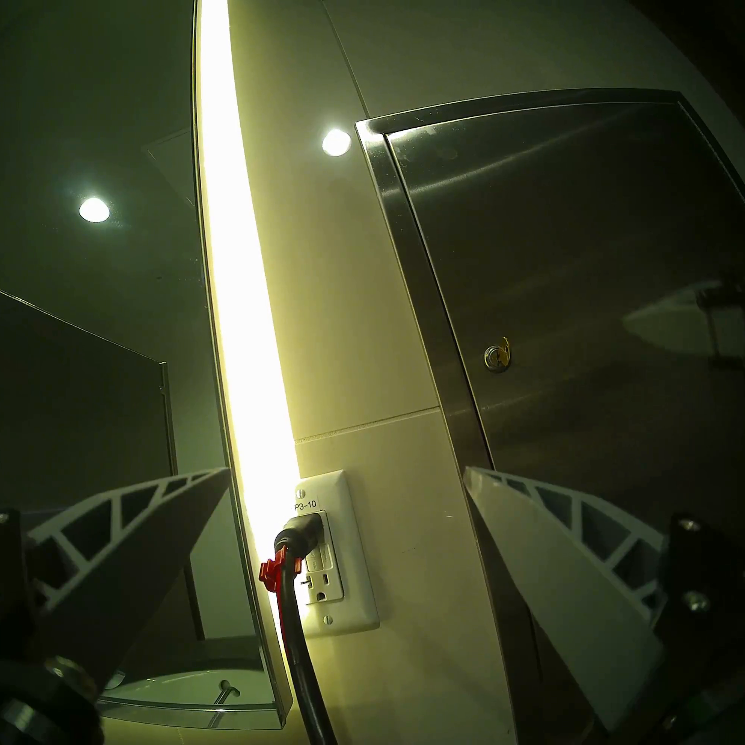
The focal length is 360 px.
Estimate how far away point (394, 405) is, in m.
0.289
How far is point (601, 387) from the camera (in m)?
0.273
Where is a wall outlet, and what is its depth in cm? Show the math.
Location: (335, 551)
Endpoints: (309, 477), (343, 630)
Size in pixels = sqrt((343 - 309)^2 + (630 - 477)^2) = 157 px
Physical size ≈ 11.6 cm
Distance = focal length * physical size / size in pixels = 360 * 11.6 / 157 = 26.6 cm
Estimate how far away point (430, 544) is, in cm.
26.4
